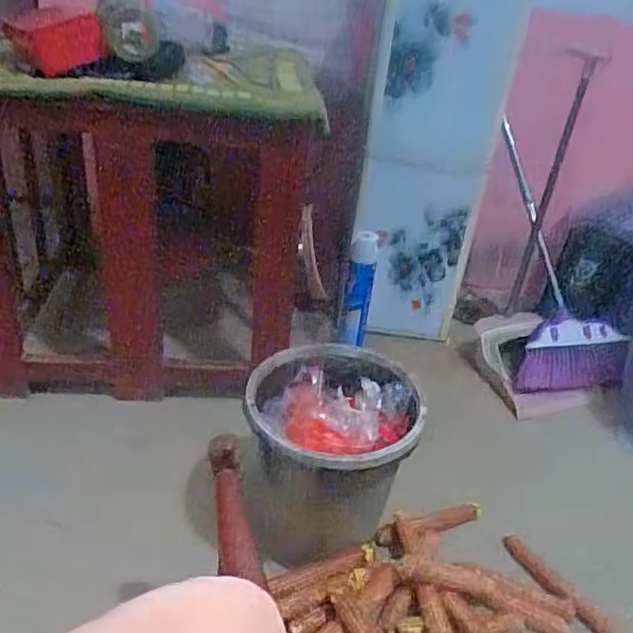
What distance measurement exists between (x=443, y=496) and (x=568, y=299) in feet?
2.059

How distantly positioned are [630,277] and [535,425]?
1.566 feet

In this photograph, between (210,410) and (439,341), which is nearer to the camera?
(210,410)

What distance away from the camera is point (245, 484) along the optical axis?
947mm

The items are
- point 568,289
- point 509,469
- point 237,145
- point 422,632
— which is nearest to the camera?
point 422,632

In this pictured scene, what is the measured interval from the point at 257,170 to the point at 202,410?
1.760ft

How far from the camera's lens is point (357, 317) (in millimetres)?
1461

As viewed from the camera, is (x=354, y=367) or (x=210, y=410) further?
(x=210, y=410)

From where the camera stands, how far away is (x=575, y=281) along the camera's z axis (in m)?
1.630

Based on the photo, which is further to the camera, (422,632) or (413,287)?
(413,287)

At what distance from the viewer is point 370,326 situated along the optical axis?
5.452ft

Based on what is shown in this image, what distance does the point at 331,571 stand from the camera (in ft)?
3.115

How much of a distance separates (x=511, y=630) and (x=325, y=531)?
0.319 meters

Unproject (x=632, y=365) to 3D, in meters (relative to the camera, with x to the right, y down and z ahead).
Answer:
(0.710, 0.111, 1.368)

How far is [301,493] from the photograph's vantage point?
0.955 metres

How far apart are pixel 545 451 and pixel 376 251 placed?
0.623 metres

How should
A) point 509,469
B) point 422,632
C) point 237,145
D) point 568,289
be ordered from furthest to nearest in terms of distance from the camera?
point 568,289
point 509,469
point 237,145
point 422,632

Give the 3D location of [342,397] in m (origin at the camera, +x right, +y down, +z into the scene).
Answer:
(0.042, 0.133, 0.997)

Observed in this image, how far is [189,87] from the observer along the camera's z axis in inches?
41.18

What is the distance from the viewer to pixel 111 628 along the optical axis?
38.6 centimetres

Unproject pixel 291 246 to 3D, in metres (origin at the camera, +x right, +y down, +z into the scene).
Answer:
(-0.063, -0.179, 1.548)

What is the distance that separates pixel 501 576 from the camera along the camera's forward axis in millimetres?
991

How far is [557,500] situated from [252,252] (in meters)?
0.920
